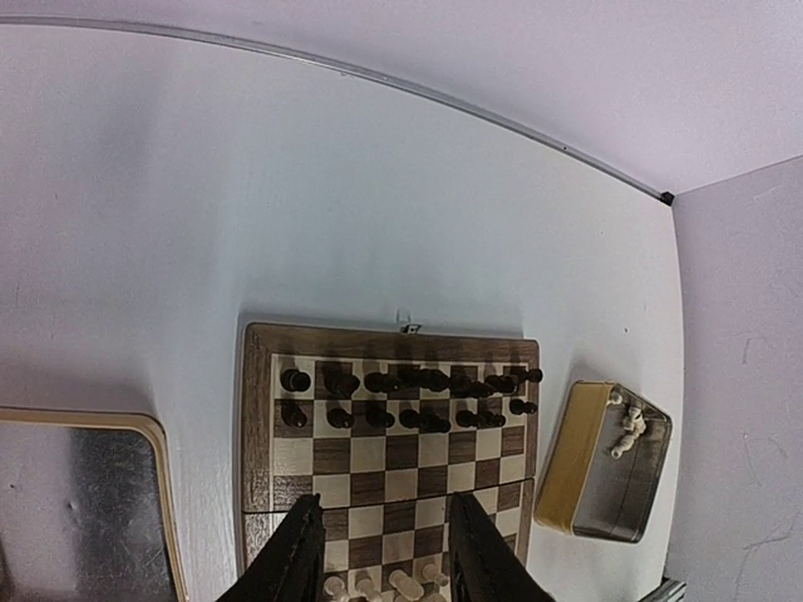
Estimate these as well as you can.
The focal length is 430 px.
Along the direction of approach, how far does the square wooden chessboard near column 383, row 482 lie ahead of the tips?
Roughly 16.9cm ahead of the tips.
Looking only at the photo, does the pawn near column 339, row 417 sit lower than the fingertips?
No.
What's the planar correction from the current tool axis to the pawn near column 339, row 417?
Go 3.8cm to the left and 12.7cm down.
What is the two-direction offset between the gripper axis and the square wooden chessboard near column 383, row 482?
You'd move 0.6cm to the left and 19.2cm down.
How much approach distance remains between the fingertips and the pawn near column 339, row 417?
17.8cm.
